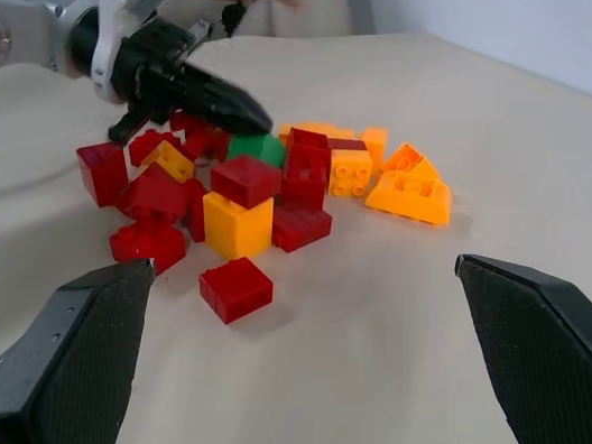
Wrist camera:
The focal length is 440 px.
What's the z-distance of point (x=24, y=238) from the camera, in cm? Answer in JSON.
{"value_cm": 29.2}

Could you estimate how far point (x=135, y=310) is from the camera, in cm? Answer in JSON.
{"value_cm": 9.0}

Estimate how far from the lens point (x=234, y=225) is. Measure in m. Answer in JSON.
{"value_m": 0.256}

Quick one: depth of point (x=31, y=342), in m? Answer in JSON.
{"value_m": 0.063}

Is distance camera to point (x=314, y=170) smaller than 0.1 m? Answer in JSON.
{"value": false}

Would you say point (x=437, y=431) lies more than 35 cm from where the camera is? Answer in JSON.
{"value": false}

